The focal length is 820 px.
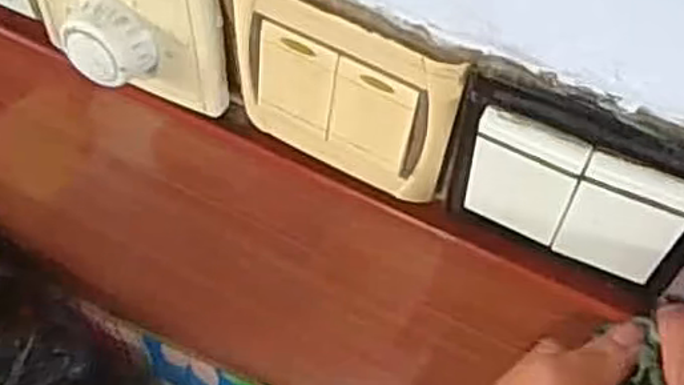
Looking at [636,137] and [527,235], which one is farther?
[527,235]

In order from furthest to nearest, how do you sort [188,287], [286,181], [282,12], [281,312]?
[188,287]
[281,312]
[286,181]
[282,12]

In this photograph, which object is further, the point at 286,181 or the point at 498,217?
the point at 286,181

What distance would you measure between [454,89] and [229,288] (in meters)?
0.335

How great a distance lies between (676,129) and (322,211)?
6.63 inches

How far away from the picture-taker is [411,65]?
0.252 m

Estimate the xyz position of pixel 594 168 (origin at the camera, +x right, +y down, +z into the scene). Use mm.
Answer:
(77, -7, 248)

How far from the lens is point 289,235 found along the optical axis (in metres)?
0.413

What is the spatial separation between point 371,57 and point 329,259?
0.170 m

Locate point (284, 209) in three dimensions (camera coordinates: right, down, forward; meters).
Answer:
(-0.027, 0.008, 0.387)

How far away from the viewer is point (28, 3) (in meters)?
0.339

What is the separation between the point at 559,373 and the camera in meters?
0.278

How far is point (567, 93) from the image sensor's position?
0.793 ft

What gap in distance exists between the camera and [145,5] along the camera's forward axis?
30.0 cm

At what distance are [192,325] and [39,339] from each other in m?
0.147

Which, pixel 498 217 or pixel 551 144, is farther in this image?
pixel 498 217

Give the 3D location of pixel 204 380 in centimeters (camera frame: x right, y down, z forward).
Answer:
(-11.6, 15.8, 69.9)

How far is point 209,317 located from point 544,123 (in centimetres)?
44.4

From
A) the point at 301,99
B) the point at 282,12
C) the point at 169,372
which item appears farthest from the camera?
the point at 169,372

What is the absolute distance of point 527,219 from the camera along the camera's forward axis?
29.2 centimetres

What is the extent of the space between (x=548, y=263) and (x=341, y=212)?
94 mm

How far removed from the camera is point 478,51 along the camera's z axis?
24.8 centimetres

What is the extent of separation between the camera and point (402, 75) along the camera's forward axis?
25.9cm
